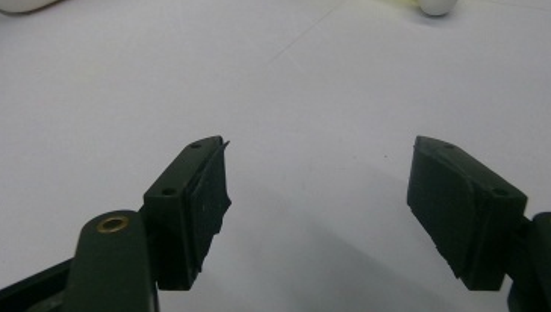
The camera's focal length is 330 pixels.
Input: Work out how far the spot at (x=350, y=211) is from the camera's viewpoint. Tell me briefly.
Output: I'd estimate 13.4 cm.
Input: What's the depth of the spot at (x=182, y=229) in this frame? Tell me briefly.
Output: About 7.0 cm from the camera.
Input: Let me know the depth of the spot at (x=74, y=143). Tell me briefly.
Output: The camera is 18.8 cm from the spot at (x=74, y=143).
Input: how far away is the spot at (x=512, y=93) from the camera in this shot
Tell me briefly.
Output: 16.5 cm, roughly.
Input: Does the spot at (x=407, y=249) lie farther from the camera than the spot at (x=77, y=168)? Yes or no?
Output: No.
